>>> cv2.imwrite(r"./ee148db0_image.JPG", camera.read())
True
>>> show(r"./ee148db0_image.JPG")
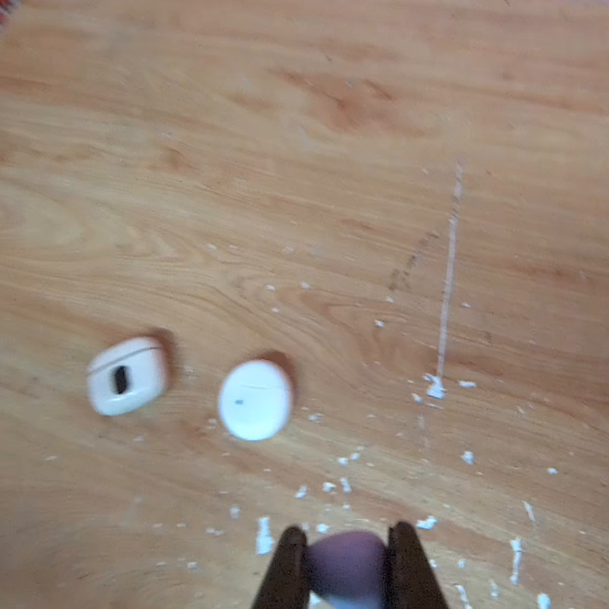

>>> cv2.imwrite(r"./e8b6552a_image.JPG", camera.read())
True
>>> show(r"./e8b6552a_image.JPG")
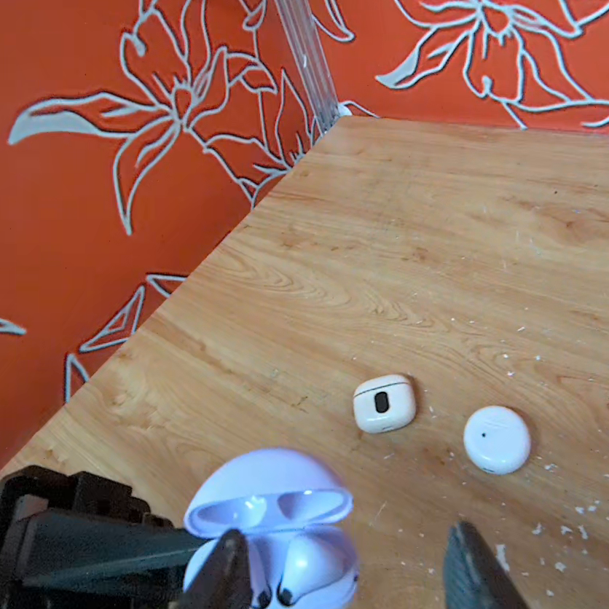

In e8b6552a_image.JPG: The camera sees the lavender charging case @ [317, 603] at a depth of 5.3 inches.
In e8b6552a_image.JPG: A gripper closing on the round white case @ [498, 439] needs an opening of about 2.0 inches.
